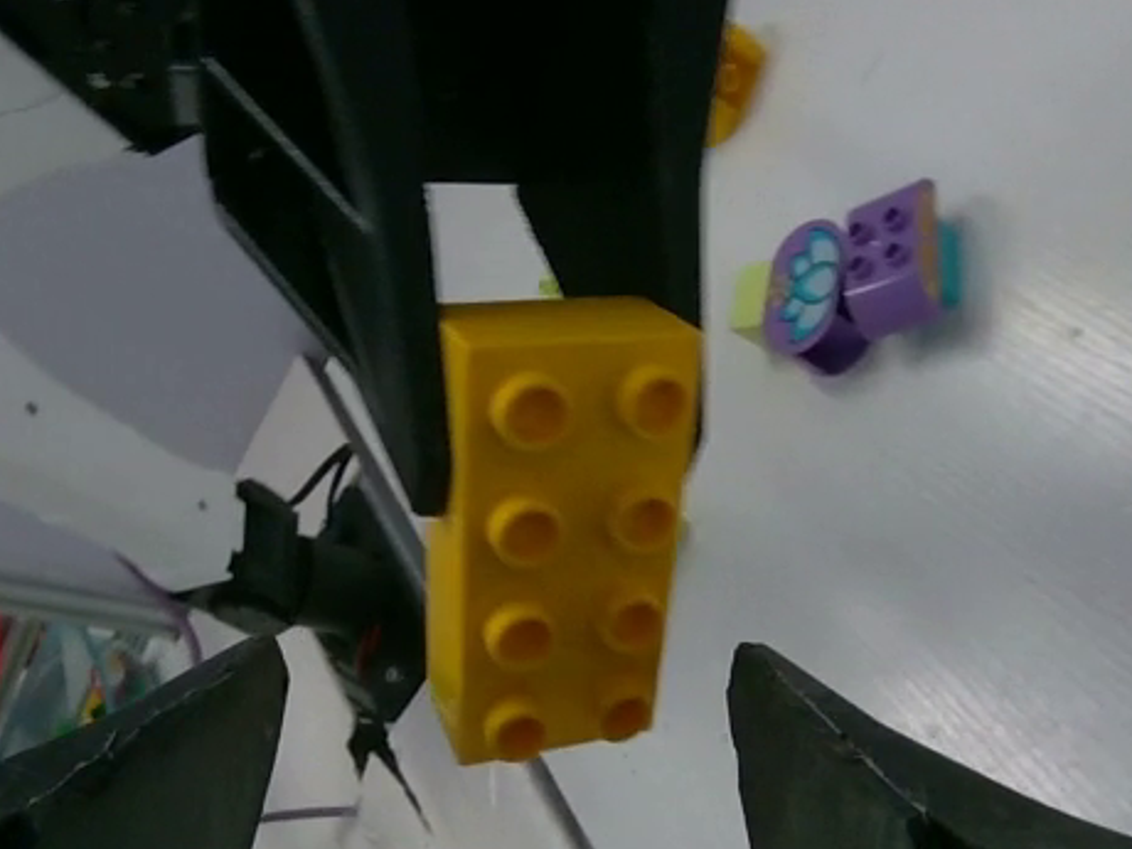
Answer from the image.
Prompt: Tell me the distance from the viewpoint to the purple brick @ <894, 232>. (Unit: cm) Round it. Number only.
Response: 39

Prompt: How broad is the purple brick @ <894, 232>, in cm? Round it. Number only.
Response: 3

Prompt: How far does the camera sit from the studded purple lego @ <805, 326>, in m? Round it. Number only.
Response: 0.42

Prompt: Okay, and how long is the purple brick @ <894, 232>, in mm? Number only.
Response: 56

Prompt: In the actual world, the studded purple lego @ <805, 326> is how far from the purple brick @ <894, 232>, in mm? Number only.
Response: 52

